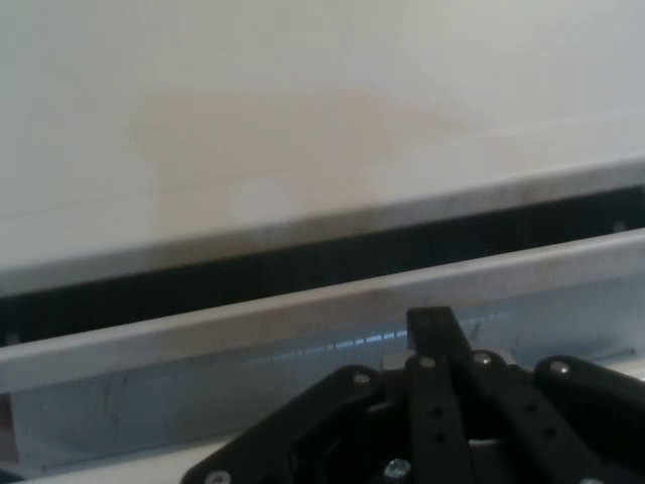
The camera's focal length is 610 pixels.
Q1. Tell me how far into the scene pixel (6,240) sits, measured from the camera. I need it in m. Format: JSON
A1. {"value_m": 0.191}

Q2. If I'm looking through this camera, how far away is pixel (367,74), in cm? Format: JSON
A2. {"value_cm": 22.0}

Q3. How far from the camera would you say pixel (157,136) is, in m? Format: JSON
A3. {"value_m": 0.208}

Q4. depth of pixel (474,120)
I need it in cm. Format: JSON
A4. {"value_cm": 20.7}

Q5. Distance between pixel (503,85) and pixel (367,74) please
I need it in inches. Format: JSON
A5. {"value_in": 1.9}

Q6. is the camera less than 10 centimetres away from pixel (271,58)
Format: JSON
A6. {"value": false}

